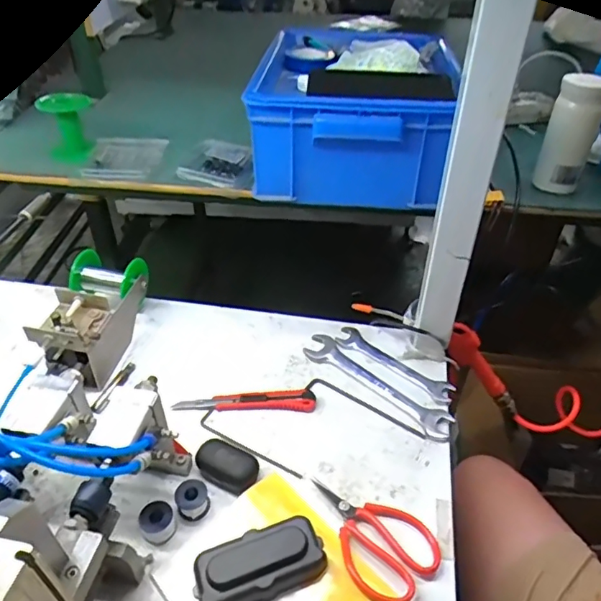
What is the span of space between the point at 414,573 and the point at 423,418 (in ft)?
0.53

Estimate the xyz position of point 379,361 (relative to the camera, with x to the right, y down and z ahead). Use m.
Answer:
(0.096, 0.074, 0.632)

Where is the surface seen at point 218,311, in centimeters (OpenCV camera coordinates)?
(-10.9, 1.5, 69.8)

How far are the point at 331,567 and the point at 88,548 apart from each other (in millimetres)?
200

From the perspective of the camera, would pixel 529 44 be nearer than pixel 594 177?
No

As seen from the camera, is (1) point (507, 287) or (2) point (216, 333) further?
(1) point (507, 287)

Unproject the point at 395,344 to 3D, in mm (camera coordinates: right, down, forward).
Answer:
(117, 54, 644)

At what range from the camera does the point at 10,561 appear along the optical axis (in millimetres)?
276

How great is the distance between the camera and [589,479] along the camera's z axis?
1085 mm

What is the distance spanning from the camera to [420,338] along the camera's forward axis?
63.1 cm

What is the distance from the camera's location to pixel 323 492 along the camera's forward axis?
1.654 ft

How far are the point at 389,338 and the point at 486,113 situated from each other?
0.30 meters

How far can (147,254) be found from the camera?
2.02 m

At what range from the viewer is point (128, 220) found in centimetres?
195.4

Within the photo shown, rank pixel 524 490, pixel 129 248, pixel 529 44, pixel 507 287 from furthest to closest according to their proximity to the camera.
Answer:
1. pixel 129 248
2. pixel 529 44
3. pixel 507 287
4. pixel 524 490

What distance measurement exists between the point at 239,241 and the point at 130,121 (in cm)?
83.2

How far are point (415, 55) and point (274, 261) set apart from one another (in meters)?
1.14

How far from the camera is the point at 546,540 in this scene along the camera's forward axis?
56.5cm

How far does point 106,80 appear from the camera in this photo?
0.96 meters

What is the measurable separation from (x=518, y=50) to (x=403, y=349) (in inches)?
13.67

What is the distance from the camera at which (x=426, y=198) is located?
0.61m

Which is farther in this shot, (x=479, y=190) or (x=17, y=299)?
(x=17, y=299)

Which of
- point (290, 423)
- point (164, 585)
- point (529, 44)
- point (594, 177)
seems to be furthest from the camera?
point (529, 44)
